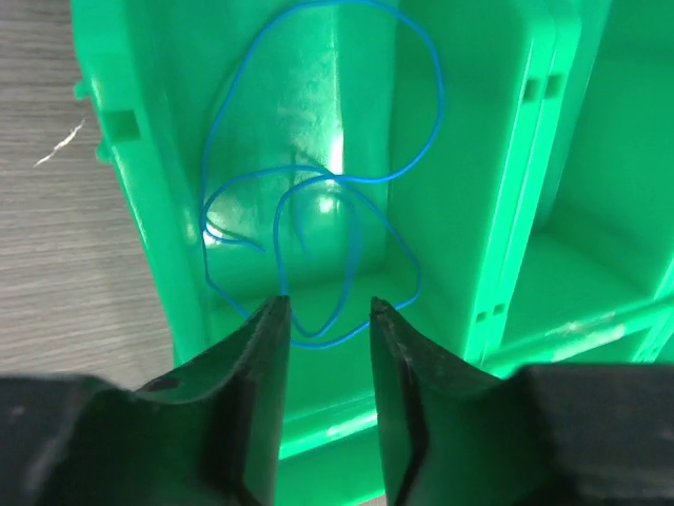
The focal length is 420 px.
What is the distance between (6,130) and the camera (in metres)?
0.15

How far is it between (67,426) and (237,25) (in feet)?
0.52

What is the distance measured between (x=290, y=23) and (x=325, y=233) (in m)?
0.10

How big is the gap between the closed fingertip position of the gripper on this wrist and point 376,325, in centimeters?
3.1

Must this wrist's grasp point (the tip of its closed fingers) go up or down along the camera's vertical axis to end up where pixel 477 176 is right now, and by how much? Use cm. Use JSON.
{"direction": "up", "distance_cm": 4.5}

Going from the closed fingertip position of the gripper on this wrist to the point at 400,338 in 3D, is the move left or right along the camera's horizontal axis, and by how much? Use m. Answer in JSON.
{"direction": "right", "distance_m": 0.019}

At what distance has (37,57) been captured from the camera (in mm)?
139

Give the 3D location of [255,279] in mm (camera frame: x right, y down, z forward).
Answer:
(-43, 13, 213)

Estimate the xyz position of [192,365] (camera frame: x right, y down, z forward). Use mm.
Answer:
(-30, 23, 85)

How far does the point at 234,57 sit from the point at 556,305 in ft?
0.62

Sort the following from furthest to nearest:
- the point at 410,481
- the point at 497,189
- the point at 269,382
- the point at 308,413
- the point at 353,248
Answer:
the point at 353,248
the point at 308,413
the point at 497,189
the point at 269,382
the point at 410,481

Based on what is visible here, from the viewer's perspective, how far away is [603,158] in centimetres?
22.4

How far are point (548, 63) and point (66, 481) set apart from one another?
13.9cm

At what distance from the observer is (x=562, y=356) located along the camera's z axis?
0.20 metres

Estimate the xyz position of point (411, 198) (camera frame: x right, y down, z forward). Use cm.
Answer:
(3.3, -2.6, 18.9)

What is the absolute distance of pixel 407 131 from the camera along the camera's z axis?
0.18 metres

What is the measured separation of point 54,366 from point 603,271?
296mm

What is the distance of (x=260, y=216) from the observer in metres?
0.20

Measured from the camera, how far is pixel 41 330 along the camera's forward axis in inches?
7.41

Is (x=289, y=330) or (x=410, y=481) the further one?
(x=289, y=330)

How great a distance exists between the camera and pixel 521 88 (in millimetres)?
119

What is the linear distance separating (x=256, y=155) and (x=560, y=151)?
180 millimetres

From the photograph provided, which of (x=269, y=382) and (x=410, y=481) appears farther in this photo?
(x=269, y=382)

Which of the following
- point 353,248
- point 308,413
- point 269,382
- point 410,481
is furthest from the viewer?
point 353,248

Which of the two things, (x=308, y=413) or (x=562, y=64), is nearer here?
(x=562, y=64)

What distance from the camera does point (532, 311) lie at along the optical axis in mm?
207

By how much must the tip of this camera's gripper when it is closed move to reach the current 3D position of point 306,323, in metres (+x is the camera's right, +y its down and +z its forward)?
(-0.012, 0.015, 0.056)
